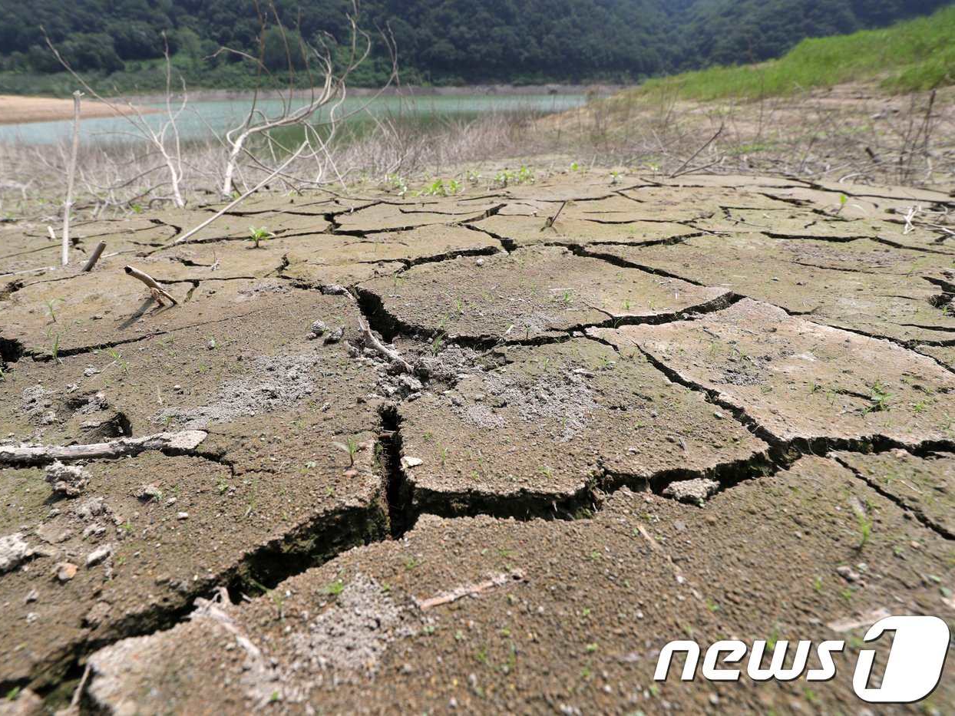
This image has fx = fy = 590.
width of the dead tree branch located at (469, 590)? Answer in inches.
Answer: 0.4 inches
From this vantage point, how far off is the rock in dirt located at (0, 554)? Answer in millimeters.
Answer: 511 millimeters
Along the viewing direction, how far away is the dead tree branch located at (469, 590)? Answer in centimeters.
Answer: 47.8 centimeters
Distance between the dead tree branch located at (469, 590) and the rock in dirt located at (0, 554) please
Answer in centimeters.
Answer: 40.4 centimeters
